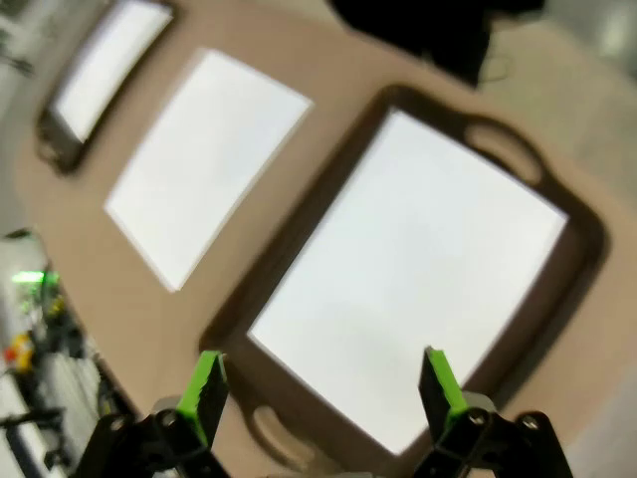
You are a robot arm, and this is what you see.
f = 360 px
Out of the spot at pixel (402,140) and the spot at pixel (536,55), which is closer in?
The spot at pixel (402,140)

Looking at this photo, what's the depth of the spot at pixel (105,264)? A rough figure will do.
49 cm

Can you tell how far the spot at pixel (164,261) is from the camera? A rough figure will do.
45 cm

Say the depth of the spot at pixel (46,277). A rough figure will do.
73 cm

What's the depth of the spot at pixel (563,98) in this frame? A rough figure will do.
109 cm

